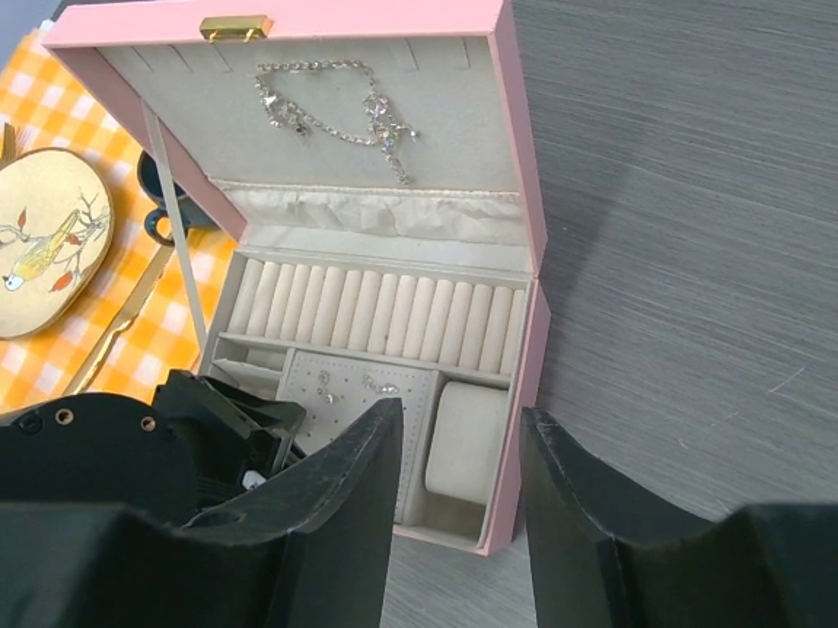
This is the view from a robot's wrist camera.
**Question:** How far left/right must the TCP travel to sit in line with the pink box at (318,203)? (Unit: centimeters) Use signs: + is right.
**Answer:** -9.4

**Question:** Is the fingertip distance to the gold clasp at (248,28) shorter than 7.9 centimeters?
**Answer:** No

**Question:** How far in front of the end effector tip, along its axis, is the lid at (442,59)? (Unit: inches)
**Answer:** 6.6

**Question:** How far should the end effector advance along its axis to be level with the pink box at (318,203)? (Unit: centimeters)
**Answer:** 22.2

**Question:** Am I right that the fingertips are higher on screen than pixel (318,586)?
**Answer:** Yes

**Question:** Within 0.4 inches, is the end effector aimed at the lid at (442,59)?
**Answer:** No

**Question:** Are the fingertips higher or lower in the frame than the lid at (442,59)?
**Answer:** Lower

